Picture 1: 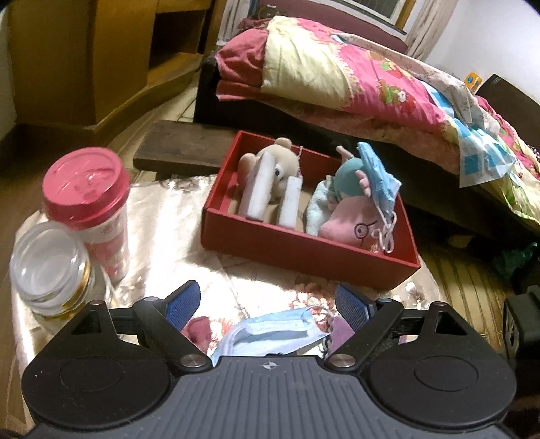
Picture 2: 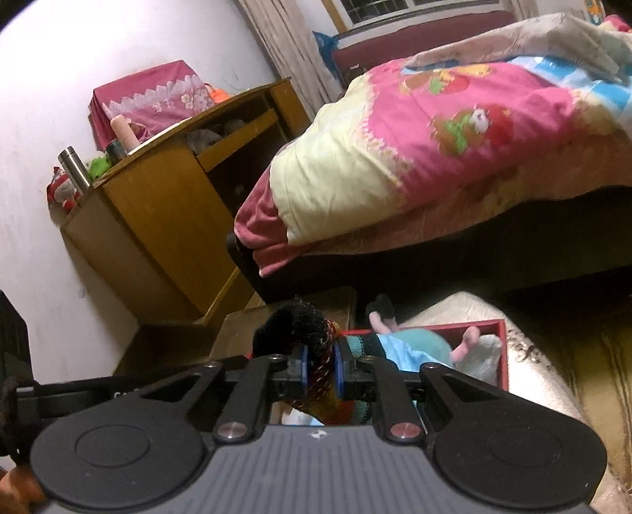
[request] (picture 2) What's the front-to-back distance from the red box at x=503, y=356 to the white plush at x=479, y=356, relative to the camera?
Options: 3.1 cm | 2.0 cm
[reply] 3.1 cm
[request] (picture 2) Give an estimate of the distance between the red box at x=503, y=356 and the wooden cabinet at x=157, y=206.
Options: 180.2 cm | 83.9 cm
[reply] 83.9 cm
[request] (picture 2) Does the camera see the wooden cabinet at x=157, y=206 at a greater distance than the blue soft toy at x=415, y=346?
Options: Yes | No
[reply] Yes
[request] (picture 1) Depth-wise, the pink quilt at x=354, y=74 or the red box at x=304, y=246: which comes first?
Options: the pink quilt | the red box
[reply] the red box
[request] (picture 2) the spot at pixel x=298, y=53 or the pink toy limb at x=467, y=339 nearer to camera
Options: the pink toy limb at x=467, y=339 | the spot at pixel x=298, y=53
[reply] the pink toy limb at x=467, y=339
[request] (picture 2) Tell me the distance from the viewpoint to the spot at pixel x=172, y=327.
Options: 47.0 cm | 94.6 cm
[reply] 94.6 cm
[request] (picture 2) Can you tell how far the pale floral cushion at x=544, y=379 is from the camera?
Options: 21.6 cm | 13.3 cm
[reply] 21.6 cm
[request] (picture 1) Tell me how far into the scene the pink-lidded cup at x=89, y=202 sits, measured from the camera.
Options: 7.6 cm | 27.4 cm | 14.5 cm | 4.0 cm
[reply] 14.5 cm
